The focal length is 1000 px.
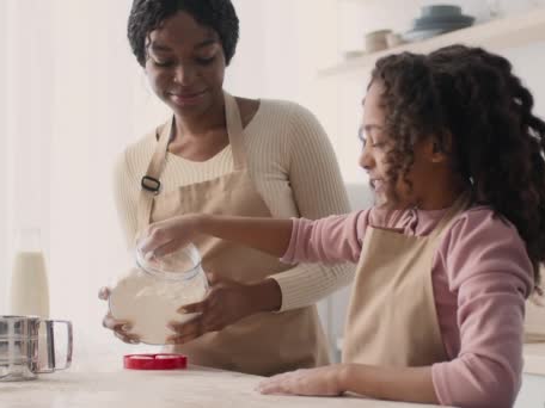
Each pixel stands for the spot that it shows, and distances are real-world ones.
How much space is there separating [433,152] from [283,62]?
9.17 feet

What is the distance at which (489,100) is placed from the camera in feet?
4.45

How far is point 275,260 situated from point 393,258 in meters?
0.51

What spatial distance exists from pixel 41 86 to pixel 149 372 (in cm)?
195

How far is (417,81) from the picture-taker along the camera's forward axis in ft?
4.51

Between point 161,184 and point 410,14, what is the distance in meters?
2.17

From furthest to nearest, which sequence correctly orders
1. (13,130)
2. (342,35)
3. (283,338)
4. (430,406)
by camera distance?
1. (342,35)
2. (13,130)
3. (283,338)
4. (430,406)

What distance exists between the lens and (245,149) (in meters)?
1.92

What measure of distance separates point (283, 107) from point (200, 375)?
0.64 meters

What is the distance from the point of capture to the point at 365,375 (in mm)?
1257

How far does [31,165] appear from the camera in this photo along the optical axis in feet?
10.8

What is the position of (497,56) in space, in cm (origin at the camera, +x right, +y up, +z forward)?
(32, 21, 141)

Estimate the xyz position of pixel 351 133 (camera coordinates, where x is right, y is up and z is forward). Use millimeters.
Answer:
(344, 308, 4333)

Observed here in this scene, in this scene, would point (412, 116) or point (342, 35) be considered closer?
point (412, 116)

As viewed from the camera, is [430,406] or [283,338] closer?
[430,406]

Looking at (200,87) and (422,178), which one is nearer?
(422,178)

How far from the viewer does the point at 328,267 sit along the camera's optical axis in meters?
1.87

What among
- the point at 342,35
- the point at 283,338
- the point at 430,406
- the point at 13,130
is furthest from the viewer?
the point at 342,35

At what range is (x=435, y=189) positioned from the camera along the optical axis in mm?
1408

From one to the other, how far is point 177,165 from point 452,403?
35.6 inches

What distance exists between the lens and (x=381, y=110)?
1404 millimetres

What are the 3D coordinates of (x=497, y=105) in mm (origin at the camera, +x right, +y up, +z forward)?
(305, 133, 1358)

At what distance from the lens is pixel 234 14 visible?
1.96 metres
